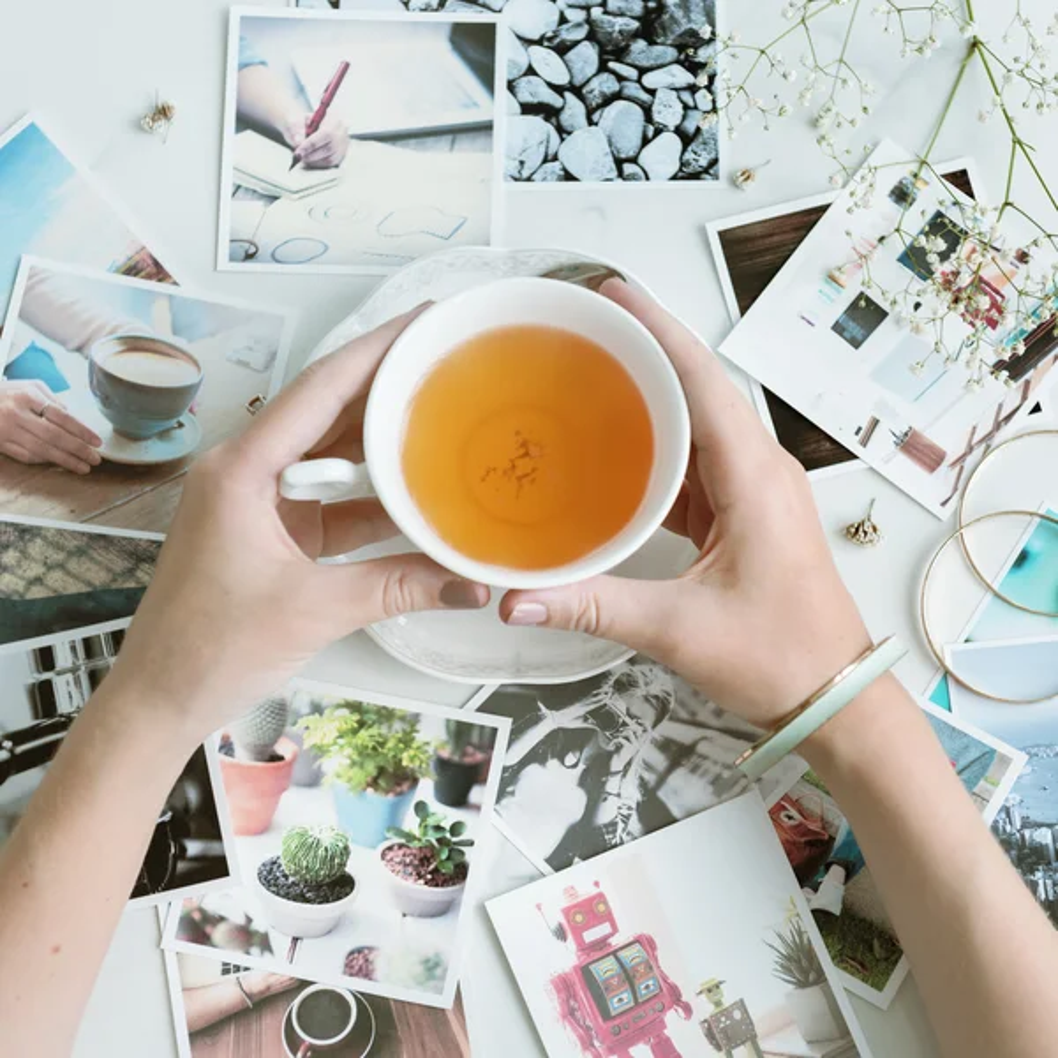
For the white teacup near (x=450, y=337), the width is 9.0 cm.
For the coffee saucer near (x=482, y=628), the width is 14.7 cm.
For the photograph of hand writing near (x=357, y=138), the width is 9.9 cm.
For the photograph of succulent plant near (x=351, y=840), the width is 9.9 cm.
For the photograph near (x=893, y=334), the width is 10.5 cm.
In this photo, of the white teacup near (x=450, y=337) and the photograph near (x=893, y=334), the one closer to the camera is the white teacup.
